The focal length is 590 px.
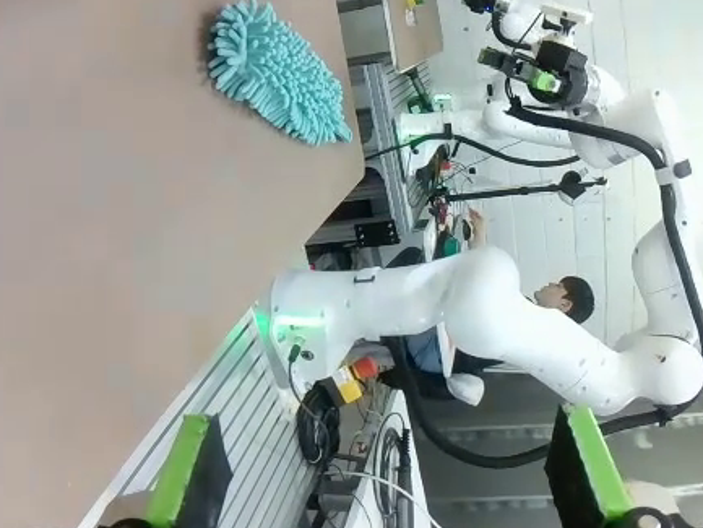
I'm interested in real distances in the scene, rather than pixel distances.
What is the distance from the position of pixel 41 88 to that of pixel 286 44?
0.352 metres

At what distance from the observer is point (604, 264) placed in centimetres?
339.2

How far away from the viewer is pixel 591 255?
3.389m

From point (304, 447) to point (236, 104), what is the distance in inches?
26.24

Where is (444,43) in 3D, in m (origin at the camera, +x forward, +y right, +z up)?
(2.891, 0.469, 1.149)

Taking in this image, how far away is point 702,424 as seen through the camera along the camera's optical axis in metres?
3.326

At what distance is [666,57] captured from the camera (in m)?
2.825

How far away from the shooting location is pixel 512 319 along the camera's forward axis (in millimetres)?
827

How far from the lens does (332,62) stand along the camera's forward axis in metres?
0.901

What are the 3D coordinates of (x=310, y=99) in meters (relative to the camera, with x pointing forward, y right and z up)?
(0.730, -0.053, 0.208)

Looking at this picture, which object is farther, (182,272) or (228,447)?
(228,447)

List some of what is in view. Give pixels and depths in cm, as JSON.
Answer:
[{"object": "duster", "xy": [276, 72], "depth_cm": 62.5}]

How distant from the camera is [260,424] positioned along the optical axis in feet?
2.946

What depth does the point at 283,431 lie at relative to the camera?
966 millimetres

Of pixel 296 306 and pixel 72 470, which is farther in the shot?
pixel 296 306

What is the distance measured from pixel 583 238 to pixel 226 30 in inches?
126.01

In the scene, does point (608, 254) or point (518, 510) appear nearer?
point (518, 510)

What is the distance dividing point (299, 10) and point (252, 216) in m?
0.349
